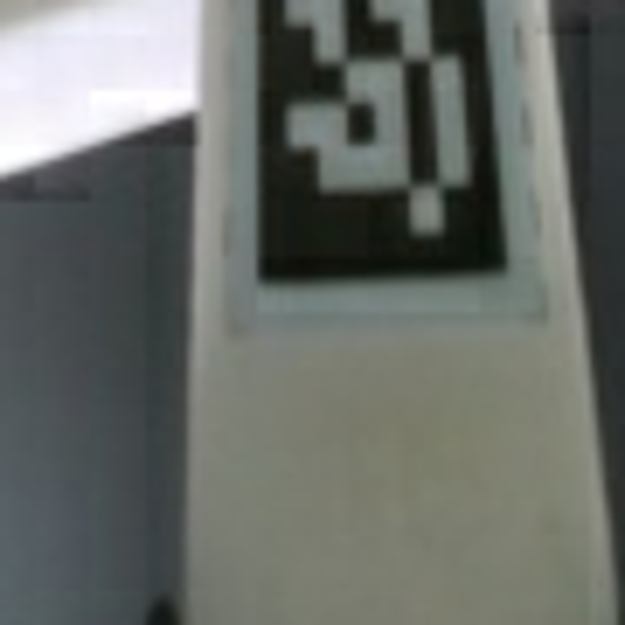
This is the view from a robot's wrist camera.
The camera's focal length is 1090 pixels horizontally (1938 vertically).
between the surface at (x=45, y=503) and the surface at (x=31, y=190) which is further from camera
Answer: The surface at (x=45, y=503).
whether the surface at (x=52, y=482) is farther from the viewer than the surface at (x=59, y=17)
Answer: Yes.
Which object has the greater depth, the surface at (x=621, y=302) or the surface at (x=163, y=565)?
Answer: The surface at (x=163, y=565).
Can you tell if the surface at (x=177, y=482) is more than 150 mm away from the camera?
Answer: Yes.
